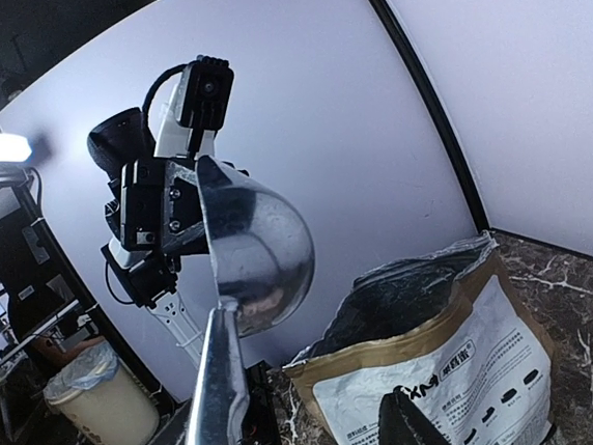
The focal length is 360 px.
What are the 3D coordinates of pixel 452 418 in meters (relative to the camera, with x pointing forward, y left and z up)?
(0.250, -0.132, -0.165)

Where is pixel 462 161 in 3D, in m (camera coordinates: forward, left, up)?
(0.882, -0.450, 0.167)

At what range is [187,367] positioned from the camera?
849 mm

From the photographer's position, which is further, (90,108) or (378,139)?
(378,139)

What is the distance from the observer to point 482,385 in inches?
10.56

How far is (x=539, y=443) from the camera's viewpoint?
0.970 feet

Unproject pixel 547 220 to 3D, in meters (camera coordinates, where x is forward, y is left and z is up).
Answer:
(0.671, -0.572, 0.007)

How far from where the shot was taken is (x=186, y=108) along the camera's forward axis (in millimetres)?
237

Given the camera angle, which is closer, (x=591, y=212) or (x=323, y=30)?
(x=591, y=212)

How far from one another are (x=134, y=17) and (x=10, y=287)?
2.551ft

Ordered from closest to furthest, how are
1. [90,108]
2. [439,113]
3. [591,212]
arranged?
1. [591,212]
2. [90,108]
3. [439,113]

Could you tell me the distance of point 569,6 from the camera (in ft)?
1.198

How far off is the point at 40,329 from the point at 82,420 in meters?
0.301

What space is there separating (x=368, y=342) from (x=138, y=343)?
0.749 m

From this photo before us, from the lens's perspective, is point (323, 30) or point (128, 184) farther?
point (323, 30)

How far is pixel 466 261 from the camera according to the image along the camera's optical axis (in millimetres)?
298

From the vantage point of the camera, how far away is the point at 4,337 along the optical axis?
2900mm

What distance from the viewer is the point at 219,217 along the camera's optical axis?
113 millimetres

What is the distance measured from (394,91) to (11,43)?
348.6cm

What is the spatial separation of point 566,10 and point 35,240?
4.239 ft

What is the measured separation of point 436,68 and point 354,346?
2.507 ft

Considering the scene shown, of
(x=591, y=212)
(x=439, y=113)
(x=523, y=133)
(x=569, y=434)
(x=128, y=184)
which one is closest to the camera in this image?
(x=128, y=184)

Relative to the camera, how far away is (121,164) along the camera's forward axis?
0.946ft
